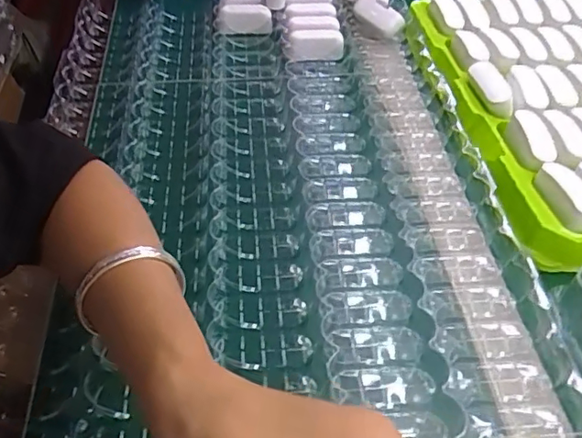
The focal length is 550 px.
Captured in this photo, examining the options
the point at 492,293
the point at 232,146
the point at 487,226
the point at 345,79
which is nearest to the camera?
the point at 492,293

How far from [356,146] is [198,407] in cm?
37.0

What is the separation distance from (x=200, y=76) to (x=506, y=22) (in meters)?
0.347

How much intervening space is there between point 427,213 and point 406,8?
312 mm

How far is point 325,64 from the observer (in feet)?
2.012

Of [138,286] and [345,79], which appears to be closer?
[138,286]

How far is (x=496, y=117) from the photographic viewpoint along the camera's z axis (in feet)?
1.738

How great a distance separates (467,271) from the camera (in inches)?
16.65

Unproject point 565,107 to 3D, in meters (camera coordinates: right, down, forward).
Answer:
(0.253, -0.102, 0.530)

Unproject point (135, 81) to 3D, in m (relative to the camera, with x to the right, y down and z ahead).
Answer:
(-0.160, -0.141, 0.559)

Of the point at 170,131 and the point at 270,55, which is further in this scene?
the point at 270,55

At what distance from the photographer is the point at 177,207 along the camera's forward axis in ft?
1.521

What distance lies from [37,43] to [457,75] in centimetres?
127.4

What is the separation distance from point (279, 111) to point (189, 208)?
0.157 m

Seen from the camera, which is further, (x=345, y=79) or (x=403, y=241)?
(x=345, y=79)

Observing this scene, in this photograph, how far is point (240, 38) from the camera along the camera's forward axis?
0.642 meters

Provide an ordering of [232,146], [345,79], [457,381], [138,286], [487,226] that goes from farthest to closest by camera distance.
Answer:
[345,79] > [232,146] > [487,226] > [457,381] > [138,286]

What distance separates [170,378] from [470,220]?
12.53 inches

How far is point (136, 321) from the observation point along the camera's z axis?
0.247m

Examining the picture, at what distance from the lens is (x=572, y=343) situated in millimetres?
383

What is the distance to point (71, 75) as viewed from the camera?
22.20 inches

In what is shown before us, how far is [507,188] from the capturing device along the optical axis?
484mm

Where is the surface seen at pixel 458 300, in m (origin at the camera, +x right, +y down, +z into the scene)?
(0.121, 0.059, 0.404)
